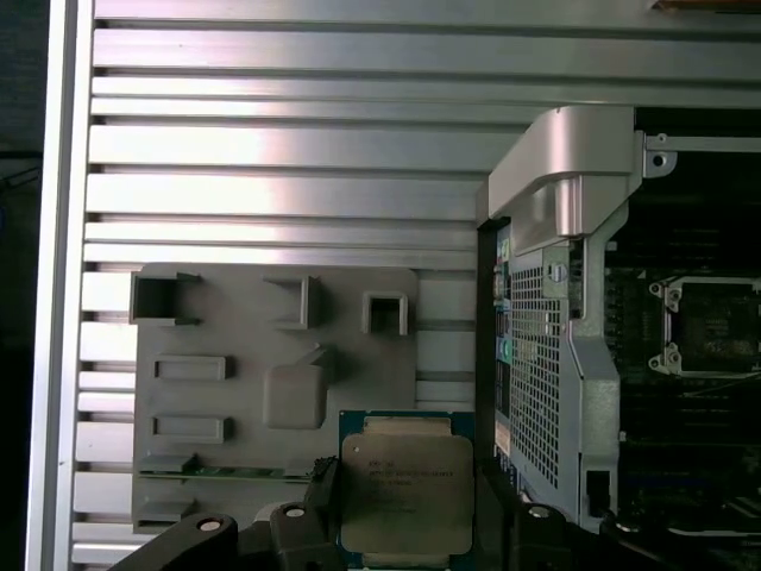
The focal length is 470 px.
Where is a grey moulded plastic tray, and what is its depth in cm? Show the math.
Pixel: (255, 353)
Edge pixels: (136, 397), (414, 397)
Apparent size = 414 - 136 = 278 px
Physical size ≈ 21.7 cm
Depth = focal length · physical size / apparent size = 470 · 21.7 / 278 = 36.7 cm
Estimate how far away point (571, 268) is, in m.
0.218
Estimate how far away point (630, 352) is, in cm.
34.8
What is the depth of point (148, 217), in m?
0.379
